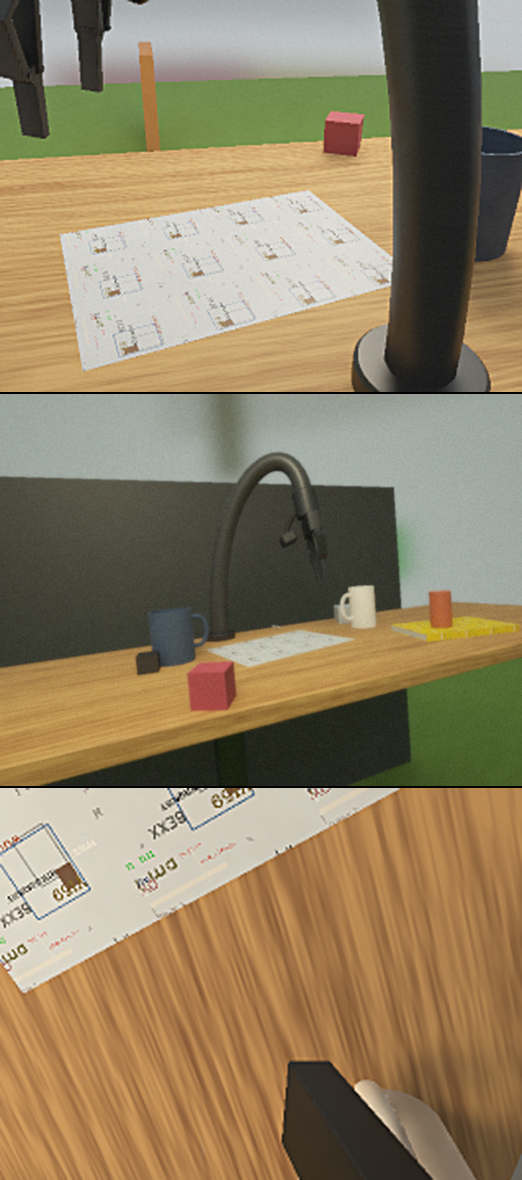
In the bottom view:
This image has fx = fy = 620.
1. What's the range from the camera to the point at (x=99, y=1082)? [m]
0.289
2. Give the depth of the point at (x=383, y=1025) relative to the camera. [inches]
11.4
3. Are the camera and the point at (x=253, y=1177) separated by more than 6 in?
Yes
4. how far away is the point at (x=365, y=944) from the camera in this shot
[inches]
10.7
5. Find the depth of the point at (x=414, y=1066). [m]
0.300
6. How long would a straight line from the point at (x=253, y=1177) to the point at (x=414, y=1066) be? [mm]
94
